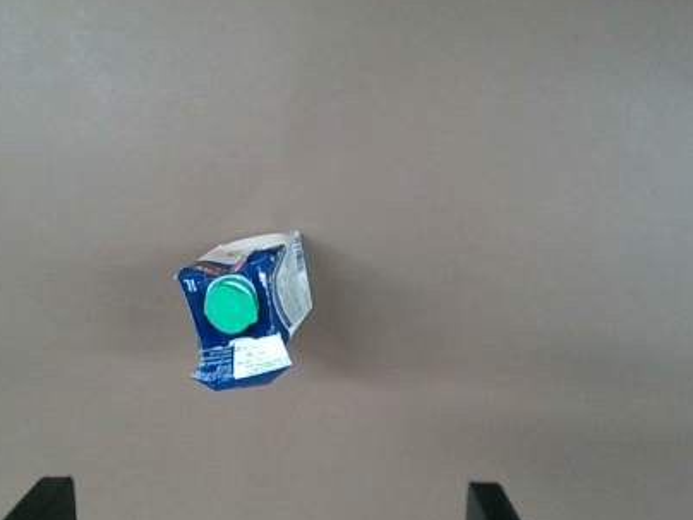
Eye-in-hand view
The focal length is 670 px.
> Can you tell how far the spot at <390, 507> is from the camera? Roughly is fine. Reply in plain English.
From the look of it, the spot at <390, 507> is 611 millimeters from the camera.
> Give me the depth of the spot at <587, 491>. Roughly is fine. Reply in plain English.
The camera is separated from the spot at <587, 491> by 608 millimeters.
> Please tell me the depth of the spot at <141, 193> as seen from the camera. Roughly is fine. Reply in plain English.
The spot at <141, 193> has a depth from the camera of 577 millimeters.
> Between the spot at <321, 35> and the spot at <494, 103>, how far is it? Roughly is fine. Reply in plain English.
The actual distance between the spot at <494, 103> and the spot at <321, 35> is close to 157 millimeters.
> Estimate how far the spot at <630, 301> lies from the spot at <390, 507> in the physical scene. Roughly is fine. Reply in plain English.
From the spot at <390, 507> to the spot at <630, 301> it is 283 millimeters.
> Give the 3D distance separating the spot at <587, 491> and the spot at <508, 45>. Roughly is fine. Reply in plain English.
Measured in 3D, the distance from the spot at <587, 491> to the spot at <508, 45> is 401 millimeters.
